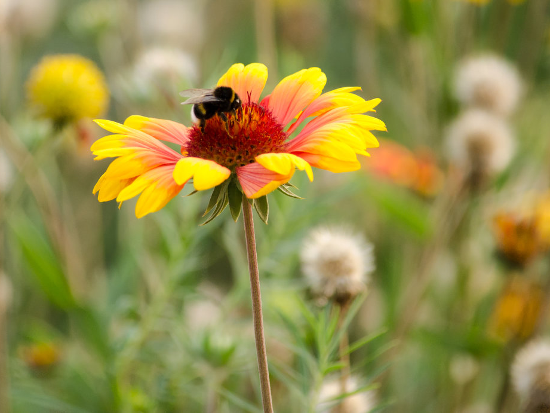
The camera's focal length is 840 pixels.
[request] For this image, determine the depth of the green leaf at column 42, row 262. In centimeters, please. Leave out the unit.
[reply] 29.5
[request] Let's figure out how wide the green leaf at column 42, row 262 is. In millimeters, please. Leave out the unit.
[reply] 10
